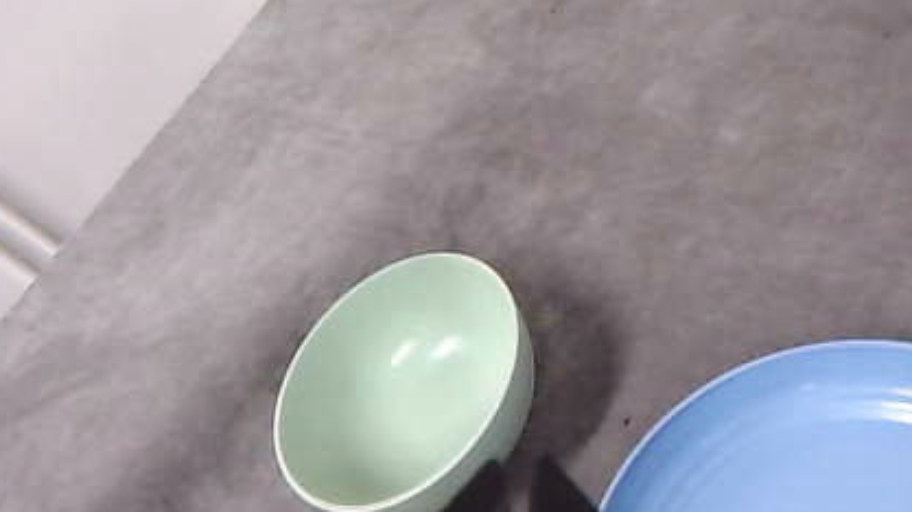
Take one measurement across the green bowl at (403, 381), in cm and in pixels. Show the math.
Real size ≈ 13.6 cm
Edges: (288, 485), (515, 302)
Size in the image = √((515 - 288)² + (485 - 302)²) = 292 px
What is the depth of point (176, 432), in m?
0.600
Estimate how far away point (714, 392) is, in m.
0.403
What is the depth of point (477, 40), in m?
0.686
